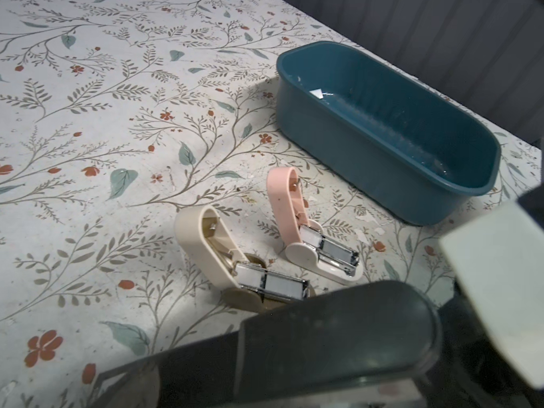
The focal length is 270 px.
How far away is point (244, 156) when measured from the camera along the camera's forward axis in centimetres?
28.6

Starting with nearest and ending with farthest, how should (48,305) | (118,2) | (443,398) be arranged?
(443,398) < (48,305) < (118,2)

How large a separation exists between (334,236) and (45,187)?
0.764 ft

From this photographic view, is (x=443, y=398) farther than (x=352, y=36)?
No

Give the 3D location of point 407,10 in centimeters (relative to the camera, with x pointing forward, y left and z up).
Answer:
(55.9, -28.4, 37.6)

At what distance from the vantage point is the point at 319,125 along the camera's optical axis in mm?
269

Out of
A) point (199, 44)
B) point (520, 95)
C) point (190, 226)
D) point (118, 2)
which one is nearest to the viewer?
point (190, 226)

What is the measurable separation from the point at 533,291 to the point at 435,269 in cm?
21.9

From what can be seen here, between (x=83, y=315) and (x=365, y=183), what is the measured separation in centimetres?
24.7

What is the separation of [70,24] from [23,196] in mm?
272

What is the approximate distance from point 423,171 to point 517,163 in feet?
1.069

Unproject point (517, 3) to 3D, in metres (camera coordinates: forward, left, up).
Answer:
(0.449, -0.424, 0.323)

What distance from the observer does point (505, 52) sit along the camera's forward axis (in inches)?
19.04

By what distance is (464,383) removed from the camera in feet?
0.237

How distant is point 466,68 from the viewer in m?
0.533

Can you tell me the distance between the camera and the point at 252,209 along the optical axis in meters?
0.244

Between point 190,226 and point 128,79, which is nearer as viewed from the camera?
point 190,226

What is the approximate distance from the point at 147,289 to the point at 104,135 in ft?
0.509

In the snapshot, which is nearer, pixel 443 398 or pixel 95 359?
pixel 443 398

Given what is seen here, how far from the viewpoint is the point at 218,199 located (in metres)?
0.244

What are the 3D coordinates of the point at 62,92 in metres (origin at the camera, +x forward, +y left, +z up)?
(0.289, 0.207, 0.103)

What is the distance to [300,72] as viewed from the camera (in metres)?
0.334

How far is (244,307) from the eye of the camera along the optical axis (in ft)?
0.603
